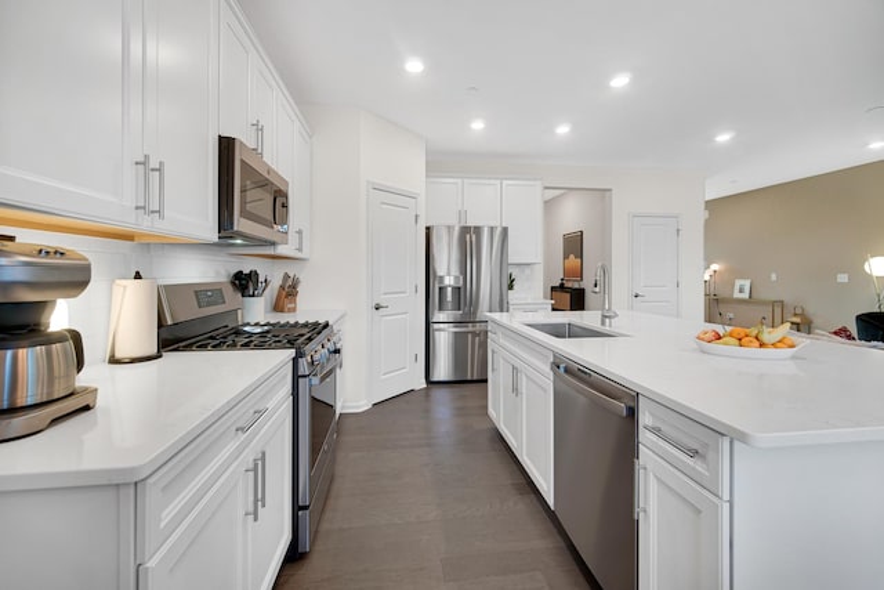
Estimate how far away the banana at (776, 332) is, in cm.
151.9
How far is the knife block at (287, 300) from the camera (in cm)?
322.7
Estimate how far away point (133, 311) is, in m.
1.413
